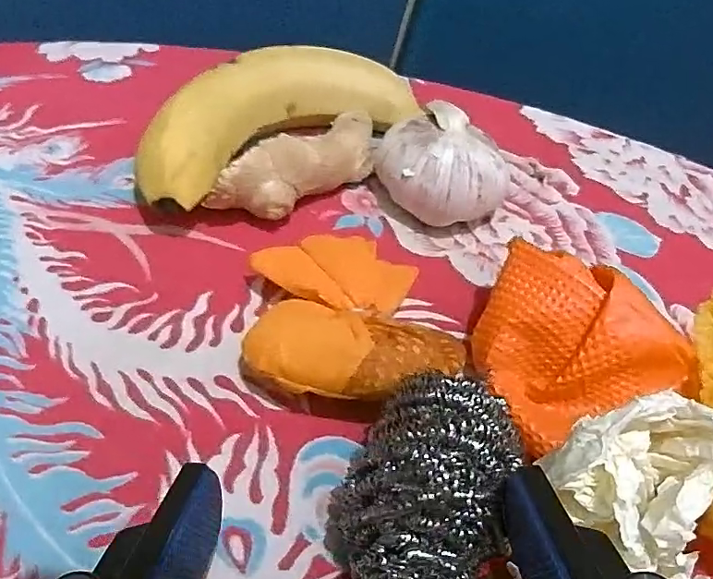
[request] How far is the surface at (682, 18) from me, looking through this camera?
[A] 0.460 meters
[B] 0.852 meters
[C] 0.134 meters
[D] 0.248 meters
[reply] [A] 0.460 meters
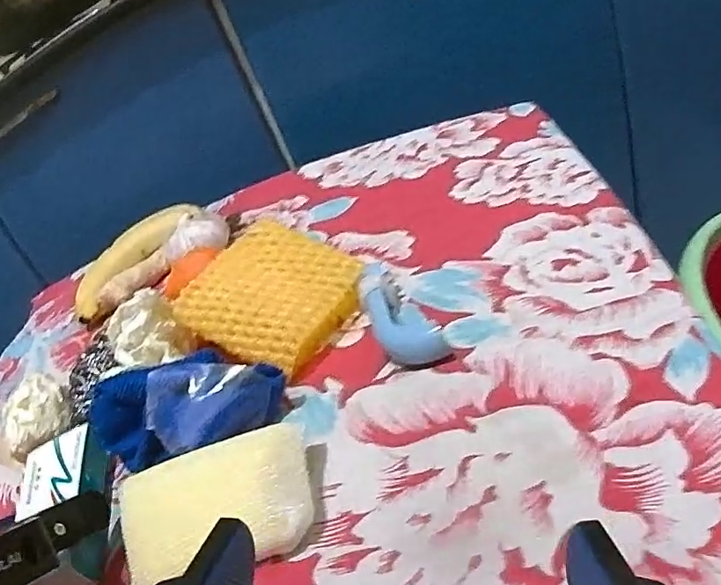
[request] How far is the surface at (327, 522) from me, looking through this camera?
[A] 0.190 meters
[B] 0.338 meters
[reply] [A] 0.190 meters
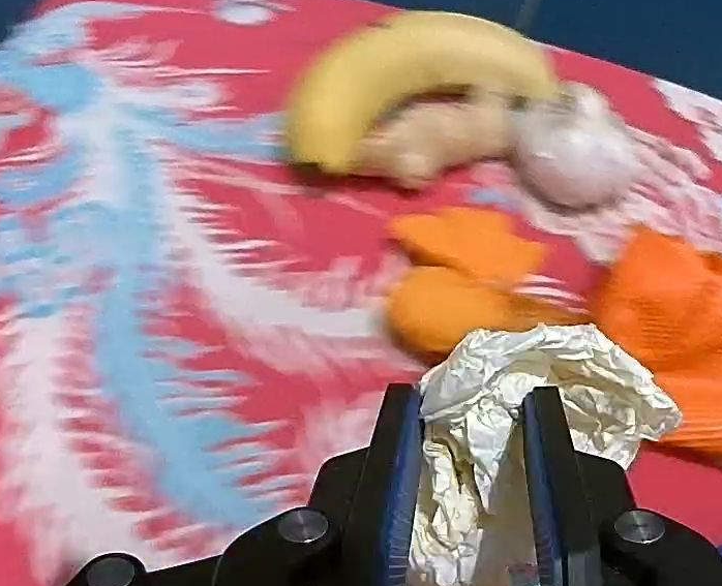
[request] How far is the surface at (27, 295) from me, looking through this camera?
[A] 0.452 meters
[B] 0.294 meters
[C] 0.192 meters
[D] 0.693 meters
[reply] [C] 0.192 meters
